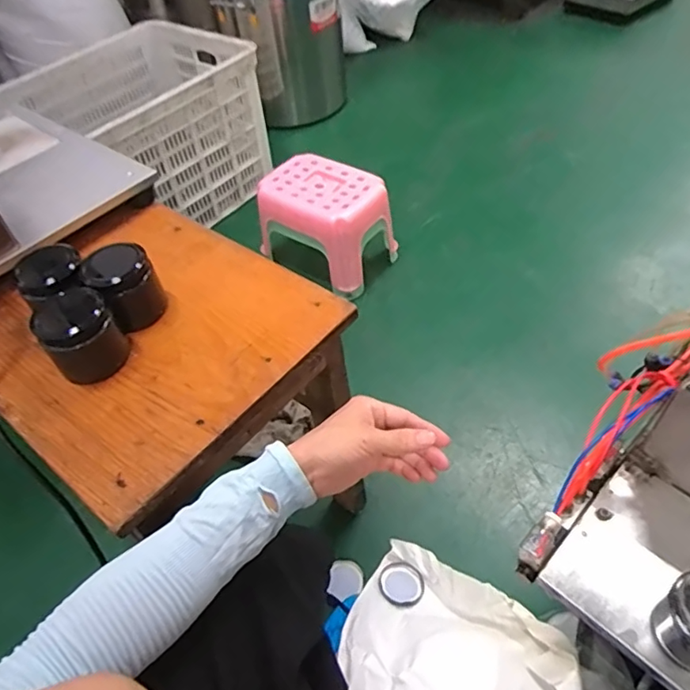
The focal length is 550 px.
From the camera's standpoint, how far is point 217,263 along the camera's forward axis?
0.617 m

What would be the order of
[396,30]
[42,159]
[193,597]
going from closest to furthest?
[193,597] → [42,159] → [396,30]

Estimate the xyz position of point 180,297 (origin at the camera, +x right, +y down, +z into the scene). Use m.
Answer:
(-0.176, -0.051, 0.589)

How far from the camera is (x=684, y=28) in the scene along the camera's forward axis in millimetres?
1984

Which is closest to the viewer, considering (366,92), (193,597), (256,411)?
(193,597)

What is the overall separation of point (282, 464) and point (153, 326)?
23.3 centimetres

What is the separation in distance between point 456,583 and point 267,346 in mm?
475

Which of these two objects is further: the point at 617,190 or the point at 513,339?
the point at 617,190

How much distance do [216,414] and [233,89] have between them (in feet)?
3.464

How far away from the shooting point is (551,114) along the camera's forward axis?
1.735m

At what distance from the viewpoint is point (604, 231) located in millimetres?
1305

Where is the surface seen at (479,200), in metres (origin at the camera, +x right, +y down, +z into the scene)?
(0.349, -0.376, 1.426)

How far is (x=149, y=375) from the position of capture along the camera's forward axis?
518 mm

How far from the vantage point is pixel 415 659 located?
67.5 cm

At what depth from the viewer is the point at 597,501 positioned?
1.830ft

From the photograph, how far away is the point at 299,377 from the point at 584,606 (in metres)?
0.334

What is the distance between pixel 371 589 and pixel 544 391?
493 mm

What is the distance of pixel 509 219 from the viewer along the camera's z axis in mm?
1368

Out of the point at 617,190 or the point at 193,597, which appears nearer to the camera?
the point at 193,597

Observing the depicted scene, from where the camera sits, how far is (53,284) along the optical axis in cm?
52.0

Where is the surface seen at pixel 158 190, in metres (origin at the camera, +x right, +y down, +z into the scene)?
(-0.437, -0.363, 1.287)

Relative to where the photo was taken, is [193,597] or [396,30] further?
[396,30]

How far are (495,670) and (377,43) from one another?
2115 mm
